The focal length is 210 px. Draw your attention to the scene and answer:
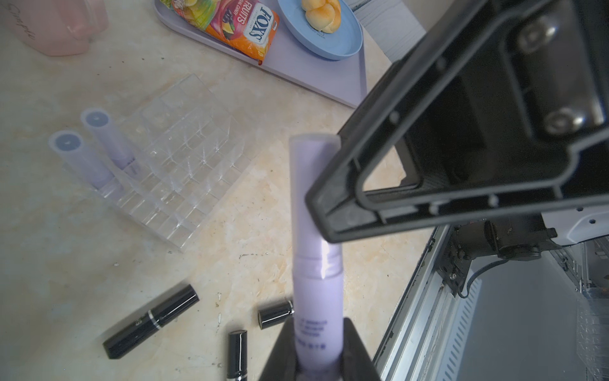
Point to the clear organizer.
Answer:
[184, 158]

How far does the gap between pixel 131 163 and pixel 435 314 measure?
18.52 inches

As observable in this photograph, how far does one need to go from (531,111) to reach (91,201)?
324 mm

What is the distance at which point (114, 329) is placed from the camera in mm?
195

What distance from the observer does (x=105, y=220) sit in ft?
0.709

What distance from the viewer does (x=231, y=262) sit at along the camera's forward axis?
0.834 ft

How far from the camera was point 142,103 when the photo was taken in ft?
0.869

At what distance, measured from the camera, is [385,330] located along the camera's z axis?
1.039ft

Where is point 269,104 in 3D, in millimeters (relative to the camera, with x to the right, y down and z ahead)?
(-68, -148, 348)

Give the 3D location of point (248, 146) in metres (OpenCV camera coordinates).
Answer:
(-0.091, -0.075, 0.309)

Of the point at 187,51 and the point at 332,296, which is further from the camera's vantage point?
the point at 187,51

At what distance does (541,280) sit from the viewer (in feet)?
1.729

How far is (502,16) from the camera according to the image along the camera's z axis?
46 mm

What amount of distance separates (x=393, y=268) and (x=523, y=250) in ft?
0.610

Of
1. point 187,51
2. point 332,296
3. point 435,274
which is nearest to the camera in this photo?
point 332,296

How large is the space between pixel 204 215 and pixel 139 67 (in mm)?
204

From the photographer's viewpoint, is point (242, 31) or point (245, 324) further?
point (242, 31)

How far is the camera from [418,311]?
1.146 feet
